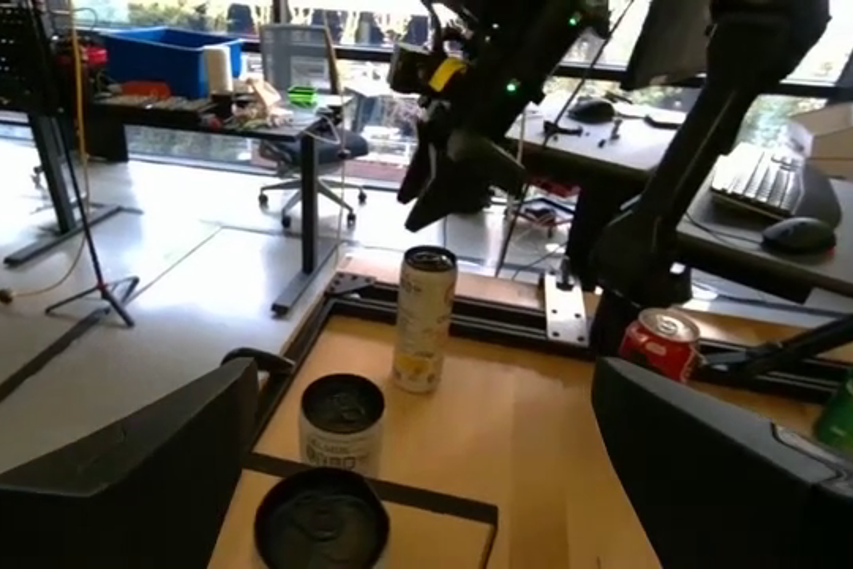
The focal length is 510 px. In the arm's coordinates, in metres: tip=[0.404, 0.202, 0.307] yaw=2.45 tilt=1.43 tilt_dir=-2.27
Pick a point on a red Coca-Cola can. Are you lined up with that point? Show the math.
Red Coca-Cola can: at (661, 337)
Where the gripper would land, going straight down: below the image
Gap right in the image: about 0.267 m
Gap up in the image: about 0.308 m
Image right, in the arm's axes = (cos(yaw), sin(yaw)) = (cos(2.45), sin(2.45)) = (-0.770, 0.638)
Image up, in the arm's axes = (-sin(yaw), cos(yaw)) = (-0.638, -0.770)
Move = gap right * image right + gap up * image up = 0.267 * (-0.770, 0.638) + 0.308 * (-0.638, -0.770) = (-0.402, -0.067) m
Goal = tip + move = (0.404, 0.202) + (-0.402, -0.067) = (0.002, 0.135) m
Distance to move = sqrt((-0.402)^2 + (-0.067)^2) = 0.408 m
Lined up (within 0.02 m)? 0.408 >= 0.02, so no
